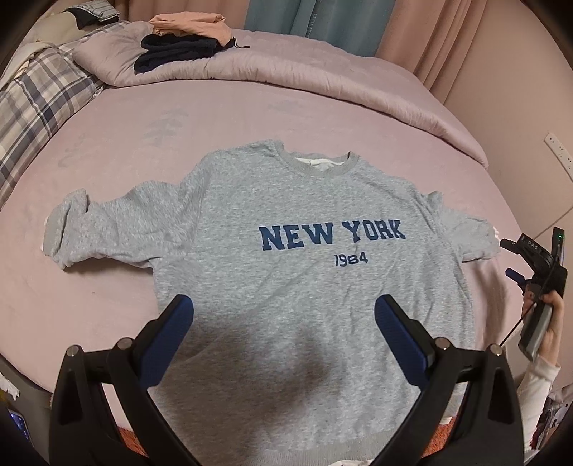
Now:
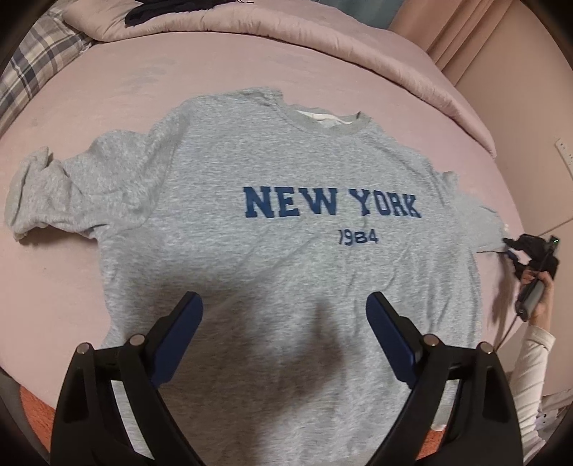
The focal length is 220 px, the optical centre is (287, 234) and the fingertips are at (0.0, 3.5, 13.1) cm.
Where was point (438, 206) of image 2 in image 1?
[422, 225]
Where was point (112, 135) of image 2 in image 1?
[148, 186]
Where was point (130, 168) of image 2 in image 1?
[168, 214]
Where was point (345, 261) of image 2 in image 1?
[341, 278]
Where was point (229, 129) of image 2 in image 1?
[243, 180]
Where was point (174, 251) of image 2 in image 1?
[210, 277]
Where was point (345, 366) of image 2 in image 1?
[345, 356]
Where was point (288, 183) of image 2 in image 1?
[293, 221]
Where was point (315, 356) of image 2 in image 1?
[321, 350]
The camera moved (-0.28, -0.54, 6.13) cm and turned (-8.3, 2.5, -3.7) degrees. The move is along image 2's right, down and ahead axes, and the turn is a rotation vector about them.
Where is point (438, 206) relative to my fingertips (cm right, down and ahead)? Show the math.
In image 1: (422, 225)
Lens distortion: too large to triangulate
Depth: about 26.1 cm
Right of the camera: about 21.6 cm
Down from the camera: about -4.1 cm
From the fingertips = (right, down, depth) - fingertips = (21.6, -4.1, 26.1) - (0.0, 3.5, 13.1) = (21.6, -7.6, 13.0) cm
If I closed now, would that point be between the fingertips? no
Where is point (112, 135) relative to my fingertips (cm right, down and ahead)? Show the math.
In image 1: (148, 186)
Lens distortion: too large to triangulate
Depth: about 15.4 cm
Right of the camera: about -17.8 cm
Down from the camera: about -10.1 cm
From the fingertips = (right, down, depth) - fingertips = (-17.8, -10.1, 15.4) - (0.0, 3.5, 13.1) = (-17.8, -13.6, 2.3) cm
If I closed now, would that point be between the fingertips? no
